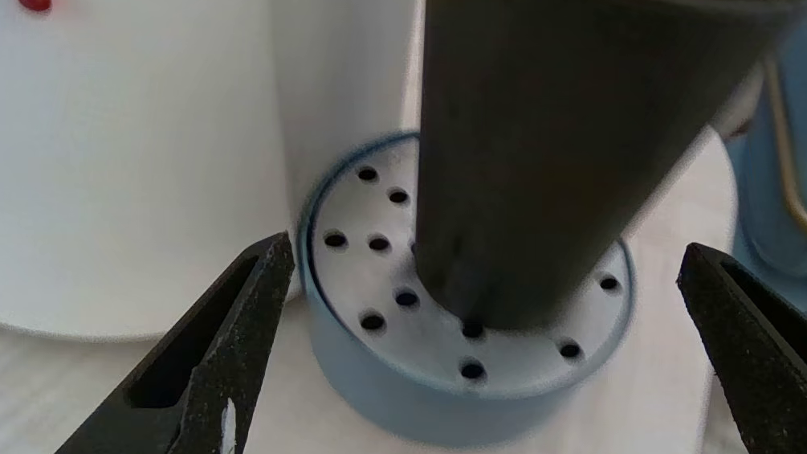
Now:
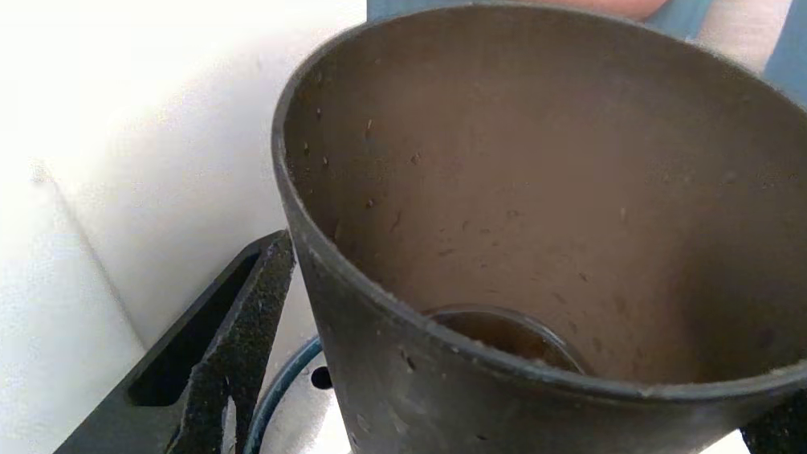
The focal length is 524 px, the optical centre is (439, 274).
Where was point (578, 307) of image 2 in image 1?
hidden
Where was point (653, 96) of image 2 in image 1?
out of view
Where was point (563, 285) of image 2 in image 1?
hidden
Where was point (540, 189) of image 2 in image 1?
hidden
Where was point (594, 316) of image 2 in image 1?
hidden
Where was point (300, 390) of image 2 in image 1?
[349, 183]
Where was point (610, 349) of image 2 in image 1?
hidden
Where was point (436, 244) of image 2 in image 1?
hidden
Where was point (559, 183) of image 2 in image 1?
hidden
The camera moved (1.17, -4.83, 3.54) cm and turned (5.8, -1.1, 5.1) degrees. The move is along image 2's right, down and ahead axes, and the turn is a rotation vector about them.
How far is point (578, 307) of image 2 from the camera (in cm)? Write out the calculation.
In image 1: hidden, so can't triangulate
Depth: about 17.2 cm
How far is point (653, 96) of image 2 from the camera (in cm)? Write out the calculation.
In image 1: out of view, so can't triangulate
Depth: about 12.3 cm
